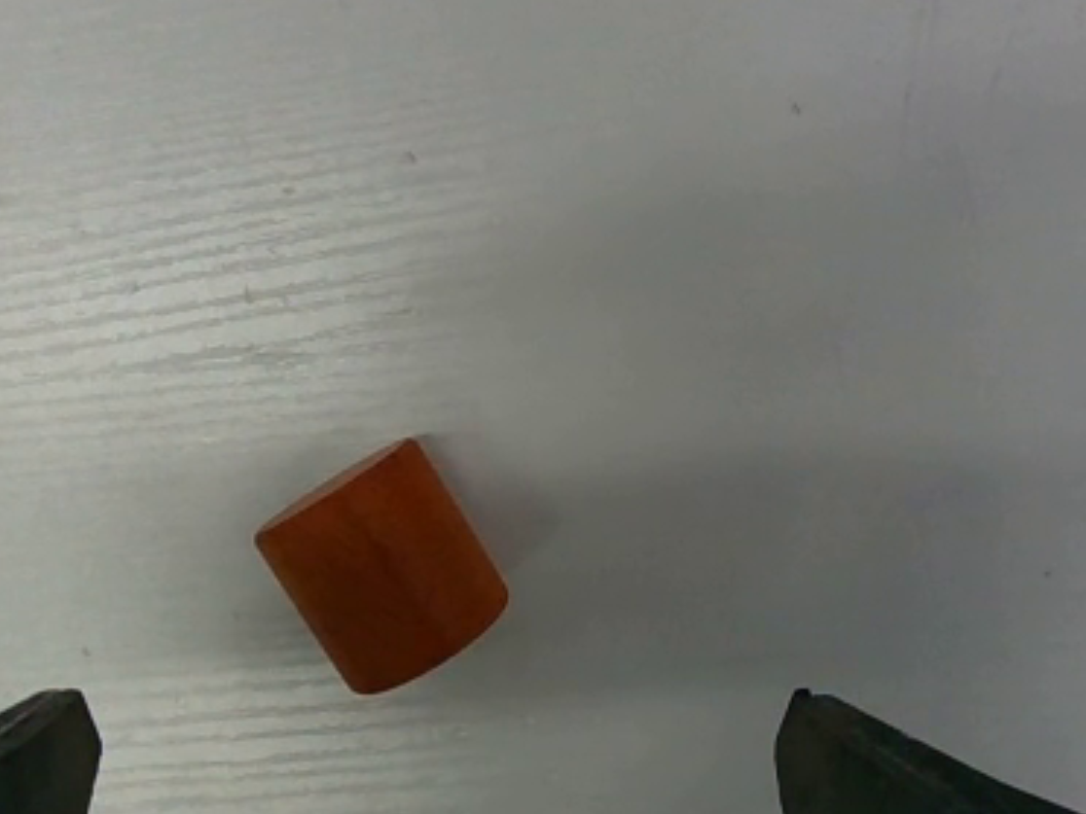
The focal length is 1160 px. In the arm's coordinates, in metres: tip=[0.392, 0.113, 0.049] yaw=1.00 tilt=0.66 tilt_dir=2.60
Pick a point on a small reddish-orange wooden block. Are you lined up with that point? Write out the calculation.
Small reddish-orange wooden block: pixel (375, 555)
Going straight down, the gripper lands at: (434, 673)
Gap right in the image ≈ -0.008 m
Gap up in the image ≈ 0.018 m
Image right, in the arm's axes = (cos(yaw), sin(yaw)) = (cos(1.00), sin(1.00)) = (0.540, 0.841)
Image up, in the arm's axes = (-sin(yaw), cos(yaw)) = (-0.841, 0.540)
Move = gap right · image right + gap up · image up = -0.008 · (0.540, 0.841) + 0.018 · (-0.841, 0.540) = (-0.019, 0.003) m
New position = tip + move = (0.392, 0.113) + (-0.019, 0.003) = (0.373, 0.116) m
Distance to move = √((-0.019)² + 0.003²) = 0.019 m
Lined up (within 0.02 m)? 0.019 < 0.02, so yes
